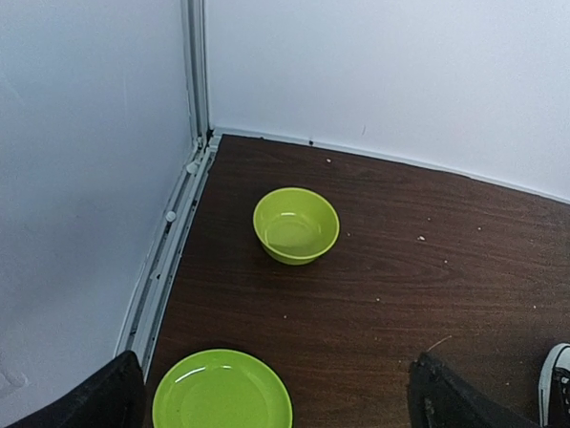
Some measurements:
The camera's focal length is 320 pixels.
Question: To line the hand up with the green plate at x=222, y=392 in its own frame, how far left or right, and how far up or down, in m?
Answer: left 0.059 m, down 0.230 m

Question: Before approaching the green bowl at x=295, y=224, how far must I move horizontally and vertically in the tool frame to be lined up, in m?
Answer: right 0.027 m, down 0.124 m

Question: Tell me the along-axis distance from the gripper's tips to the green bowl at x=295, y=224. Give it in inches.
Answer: 13.7 in

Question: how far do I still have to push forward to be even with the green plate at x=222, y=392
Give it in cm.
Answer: 14.0 cm

